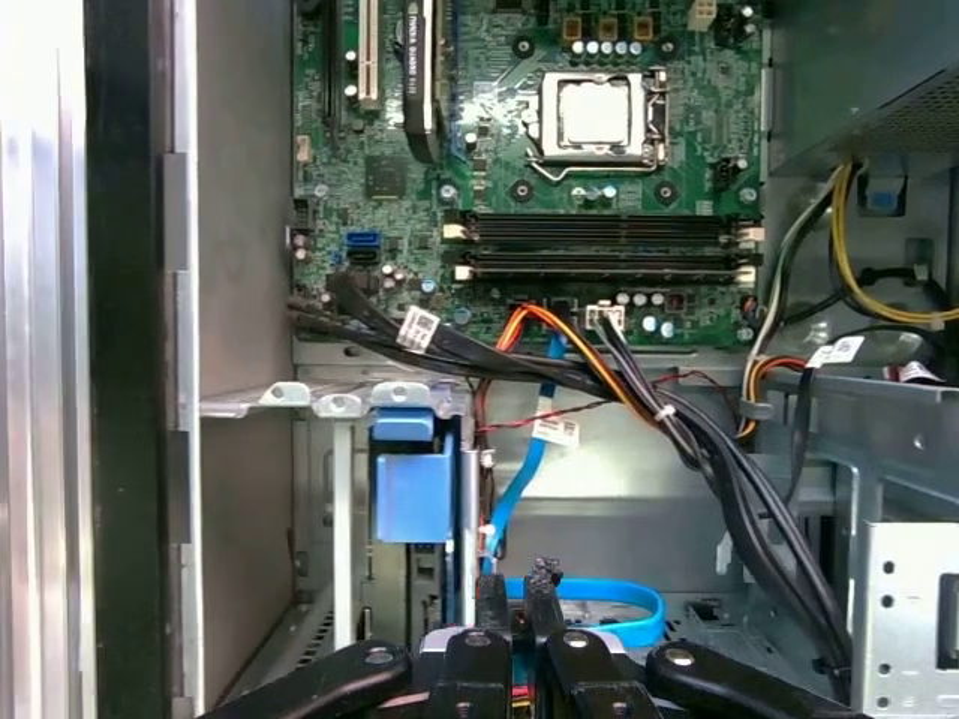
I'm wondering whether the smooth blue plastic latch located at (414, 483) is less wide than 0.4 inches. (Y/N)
N

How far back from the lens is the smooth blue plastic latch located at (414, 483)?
I'd say 6.9 inches.

